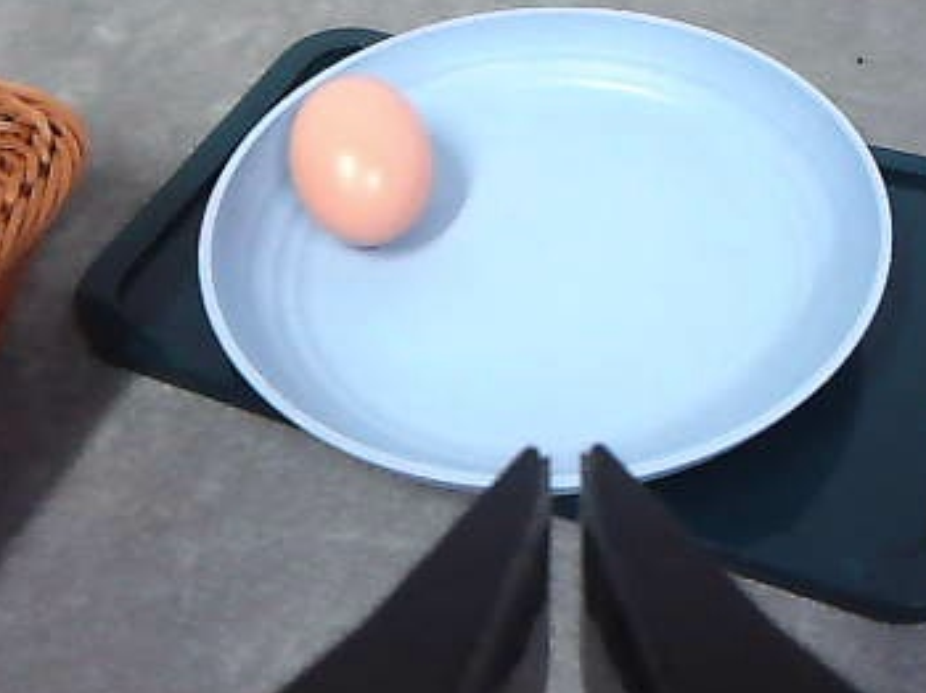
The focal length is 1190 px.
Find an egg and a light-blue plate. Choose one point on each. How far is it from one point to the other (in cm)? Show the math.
Egg: at (358, 133), depth ≈ 35.4 cm
Light-blue plate: at (646, 257), depth ≈ 36.9 cm
Offset across the image ≈ 9.4 cm
Depth offset = 36.9 − 35.4 = 1.5 cm
Straight-line distance = √(offset across the image² + depth offset²) = √(9.4² + 1.5²) = 9.5 cm
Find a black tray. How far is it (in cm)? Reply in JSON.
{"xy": [858, 503], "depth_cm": 31.0}
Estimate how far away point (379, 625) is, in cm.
8.6
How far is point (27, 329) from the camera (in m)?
0.36
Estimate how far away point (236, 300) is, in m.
0.34
